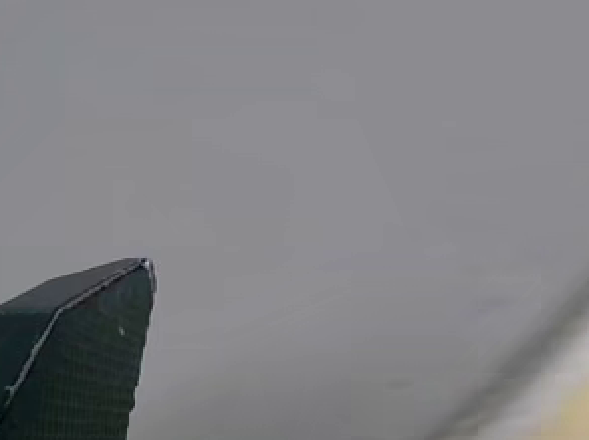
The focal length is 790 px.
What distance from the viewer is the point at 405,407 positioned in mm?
187

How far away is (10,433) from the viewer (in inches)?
2.64

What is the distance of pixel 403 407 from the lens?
18.7cm

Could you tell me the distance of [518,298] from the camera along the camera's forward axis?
0.203 meters

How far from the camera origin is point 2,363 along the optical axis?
0.071 metres

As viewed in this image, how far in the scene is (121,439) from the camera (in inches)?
3.74
